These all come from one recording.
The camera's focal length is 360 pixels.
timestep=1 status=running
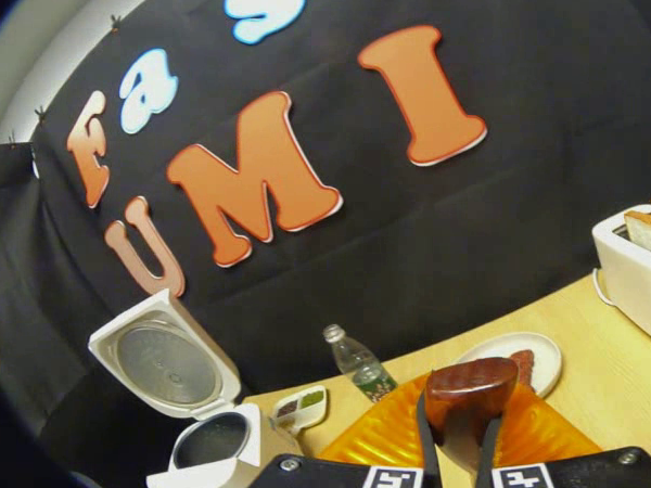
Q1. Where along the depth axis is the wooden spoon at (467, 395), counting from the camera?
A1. 8.5 centimetres

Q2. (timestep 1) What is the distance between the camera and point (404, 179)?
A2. 63.8 centimetres

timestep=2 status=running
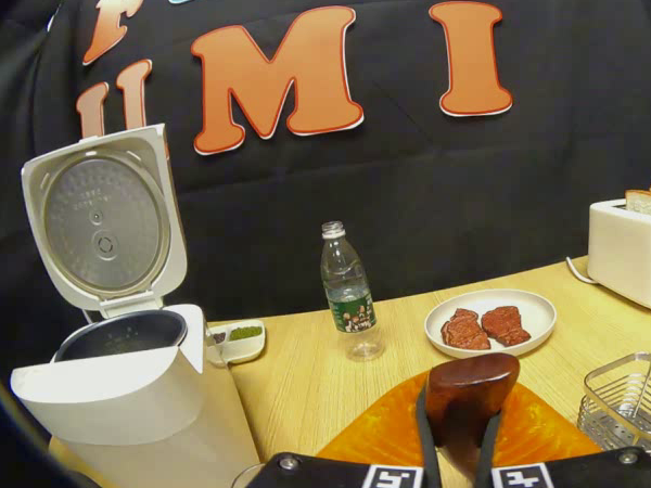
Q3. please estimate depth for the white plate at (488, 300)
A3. 53.4 centimetres

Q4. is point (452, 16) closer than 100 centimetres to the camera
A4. yes

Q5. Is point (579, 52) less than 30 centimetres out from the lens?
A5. no

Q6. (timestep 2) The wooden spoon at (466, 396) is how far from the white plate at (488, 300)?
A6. 52.0 centimetres

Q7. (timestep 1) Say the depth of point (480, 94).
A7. 54.4 centimetres

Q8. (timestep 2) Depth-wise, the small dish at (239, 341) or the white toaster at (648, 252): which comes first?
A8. the white toaster

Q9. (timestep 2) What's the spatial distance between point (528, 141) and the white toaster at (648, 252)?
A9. 38.4 centimetres

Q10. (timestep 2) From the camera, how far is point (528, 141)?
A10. 59.8 centimetres

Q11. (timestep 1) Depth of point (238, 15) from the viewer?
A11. 62.7 centimetres

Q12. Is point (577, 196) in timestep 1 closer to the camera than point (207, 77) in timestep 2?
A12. yes

